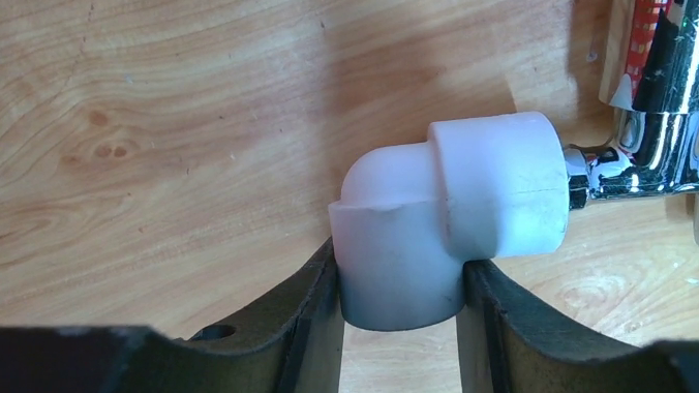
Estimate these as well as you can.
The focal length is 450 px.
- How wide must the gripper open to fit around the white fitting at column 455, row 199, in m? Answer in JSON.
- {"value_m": 0.057}
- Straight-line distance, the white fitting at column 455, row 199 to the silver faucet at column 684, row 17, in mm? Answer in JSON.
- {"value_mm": 65}
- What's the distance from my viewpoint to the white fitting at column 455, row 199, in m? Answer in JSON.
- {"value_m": 0.101}
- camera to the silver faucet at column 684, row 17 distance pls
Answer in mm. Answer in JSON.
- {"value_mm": 98}
